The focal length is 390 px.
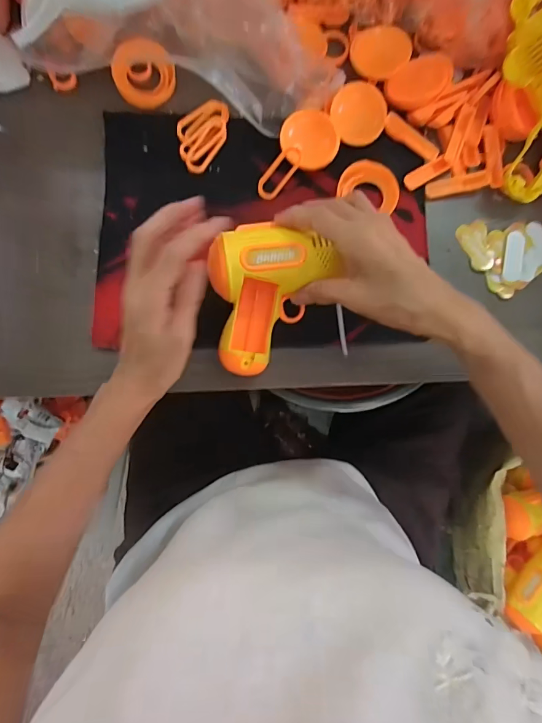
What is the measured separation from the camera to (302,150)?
0.367m

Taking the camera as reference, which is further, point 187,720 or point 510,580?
point 510,580

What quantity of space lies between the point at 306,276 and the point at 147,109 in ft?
0.796

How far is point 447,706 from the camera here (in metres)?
0.164

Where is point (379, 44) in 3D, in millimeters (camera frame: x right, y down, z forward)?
(106, -310, 380)

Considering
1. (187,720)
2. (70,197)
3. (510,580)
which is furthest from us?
(510,580)

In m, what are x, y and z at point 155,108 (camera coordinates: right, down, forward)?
(-0.114, -0.250, 0.384)

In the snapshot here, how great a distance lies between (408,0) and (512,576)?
72.7 cm

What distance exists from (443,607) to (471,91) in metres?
0.452

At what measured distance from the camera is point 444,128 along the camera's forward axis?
392mm

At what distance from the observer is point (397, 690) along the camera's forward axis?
0.168m

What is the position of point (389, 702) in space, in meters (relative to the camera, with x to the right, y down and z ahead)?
(0.050, 0.143, 0.163)

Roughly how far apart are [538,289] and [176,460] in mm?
466

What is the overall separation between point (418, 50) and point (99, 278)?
0.408 m

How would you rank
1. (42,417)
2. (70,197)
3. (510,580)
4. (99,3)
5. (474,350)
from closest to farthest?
(474,350), (99,3), (70,197), (42,417), (510,580)

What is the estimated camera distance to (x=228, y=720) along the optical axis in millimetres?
152

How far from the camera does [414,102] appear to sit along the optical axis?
14.84 inches

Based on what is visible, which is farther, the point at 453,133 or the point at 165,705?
the point at 453,133

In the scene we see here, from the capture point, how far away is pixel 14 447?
19.44 inches

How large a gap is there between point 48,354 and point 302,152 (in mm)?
301

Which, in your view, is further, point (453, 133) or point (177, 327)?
point (453, 133)

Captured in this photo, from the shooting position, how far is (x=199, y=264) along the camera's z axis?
0.282 metres

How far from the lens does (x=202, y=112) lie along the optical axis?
1.243 ft
